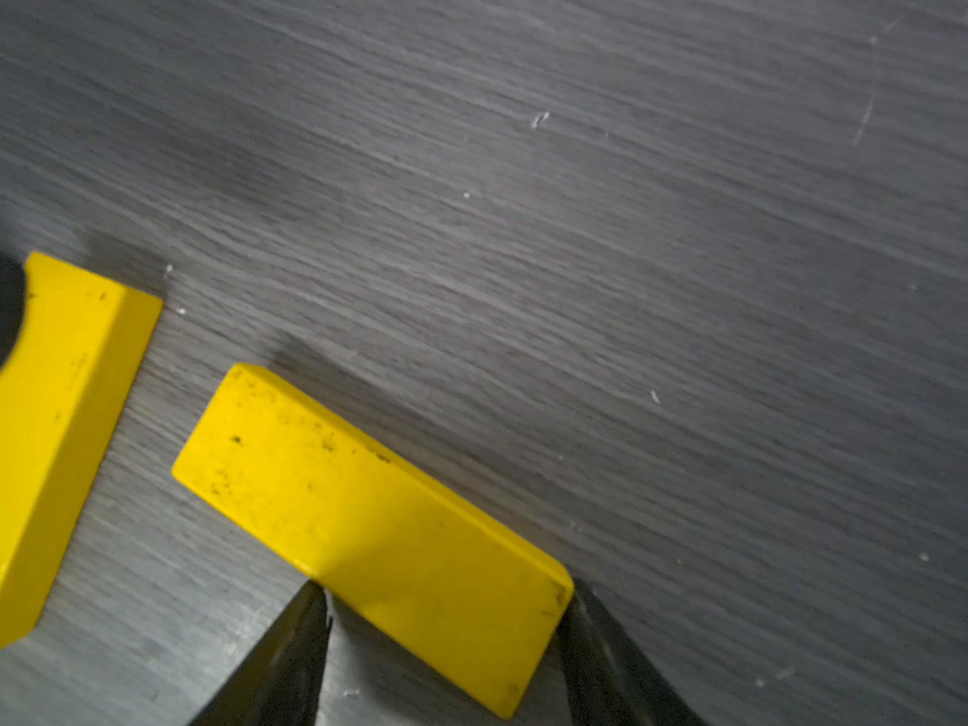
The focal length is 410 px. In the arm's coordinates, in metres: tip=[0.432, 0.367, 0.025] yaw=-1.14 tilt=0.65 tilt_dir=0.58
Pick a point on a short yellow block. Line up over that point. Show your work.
Short yellow block: pixel (368, 529)
Going straight down, the gripper lands at: (455, 597)
Gap right in the picture ≈ -0.018 m
Gap up in the picture ≈ 0.015 m
Picture right, in the arm's axes = (cos(yaw), sin(yaw)) = (cos(-1.14), sin(-1.14)) = (0.418, -0.909)
Picture up, in the arm's axes = (-sin(yaw), cos(yaw)) = (0.909, 0.418)
Move = gap right · picture right + gap up · picture up = -0.018 · (0.418, -0.909) + 0.015 · (0.909, 0.418) = (0.006, 0.023) m
Target = tip + move = (0.432, 0.367) + (0.006, 0.023) = (0.438, 0.390) m
Distance to move = √(0.006² + 0.023²) = 0.024 m
Lined up already (within 0.02 m)? 0.024 ≥ 0.02, so no
